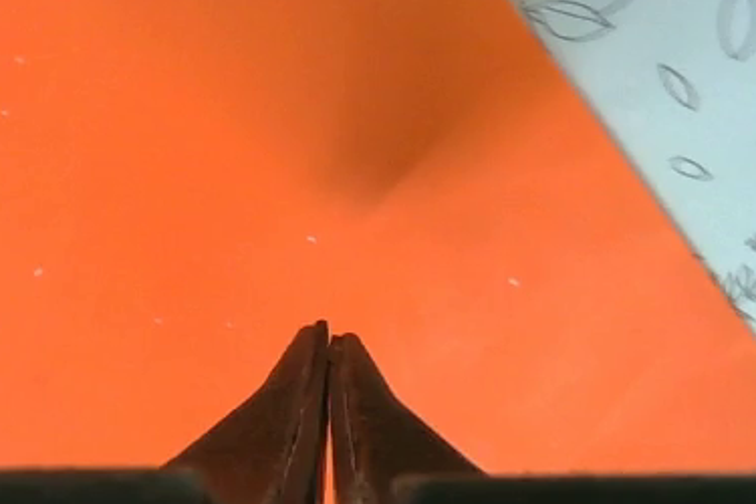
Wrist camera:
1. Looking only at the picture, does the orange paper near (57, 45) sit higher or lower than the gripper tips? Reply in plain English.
The orange paper near (57, 45) is higher in the picture.
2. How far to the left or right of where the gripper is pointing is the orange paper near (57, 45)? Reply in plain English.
In the left-right direction, the orange paper is displaced from the claw by 57 mm to the left.
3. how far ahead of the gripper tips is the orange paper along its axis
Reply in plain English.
Measured along the approach axis, the fingertips are short of the orange paper by 57 mm.
